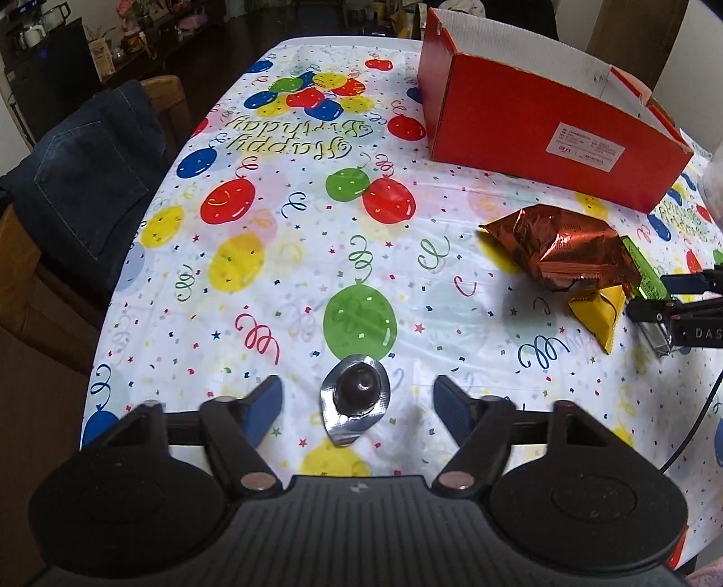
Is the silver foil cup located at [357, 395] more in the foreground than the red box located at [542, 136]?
yes
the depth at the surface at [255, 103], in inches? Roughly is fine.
13 in
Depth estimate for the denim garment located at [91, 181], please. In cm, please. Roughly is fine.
32 cm
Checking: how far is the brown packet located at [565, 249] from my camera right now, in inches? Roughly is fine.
6 in
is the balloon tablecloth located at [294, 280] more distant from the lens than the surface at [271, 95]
no
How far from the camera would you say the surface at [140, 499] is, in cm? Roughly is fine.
5 cm
